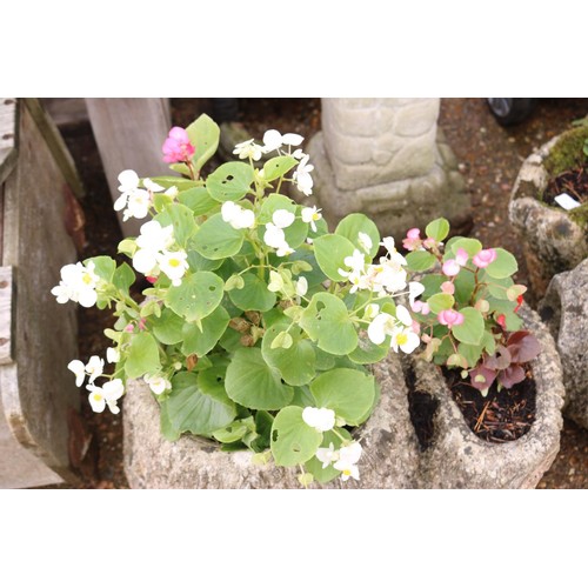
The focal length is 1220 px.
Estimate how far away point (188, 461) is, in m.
1.145
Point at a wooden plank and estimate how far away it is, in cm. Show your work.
Position in the image: (129, 140)
Opposite edges: (128, 98), (133, 235)
Span in pixels = sqrt((133 - 128)^2 + (235 - 98)^2) = 137 px
True span: about 17.0 cm
Depth = focal length * true span / span in pixels = 1220 * 17.0 / 137 = 151.4 cm
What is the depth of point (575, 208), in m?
1.410
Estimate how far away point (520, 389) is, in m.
1.270
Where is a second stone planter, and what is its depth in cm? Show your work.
Position in the image: (374, 435)
Opposite edges: (127, 460), (561, 421)
Span in pixels = sqrt((561 - 127)^2 + (460 - 421)^2) = 436 px
True span: about 42.6 cm
Depth = focal length * true span / span in pixels = 1220 * 42.6 / 436 = 119.2 cm
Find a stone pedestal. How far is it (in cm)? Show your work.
Position in the image: (387, 164)
Opposite edges: (319, 133), (469, 206)
Span in pixels = sqrt((469 - 319)^2 + (206 - 133)^2) = 167 px
True span: about 21.9 cm
Depth = focal length * true span / span in pixels = 1220 * 21.9 / 167 = 160.0 cm
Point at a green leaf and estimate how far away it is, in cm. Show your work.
Position in the image: (198, 406)
Opposite edges: (171, 392), (229, 422)
Span in pixels = sqrt((229 - 171)^2 + (422 - 392)^2) = 65 px
True span: about 6.1 cm
Depth = focal length * true span / span in pixels = 1220 * 6.1 / 65 = 114.5 cm
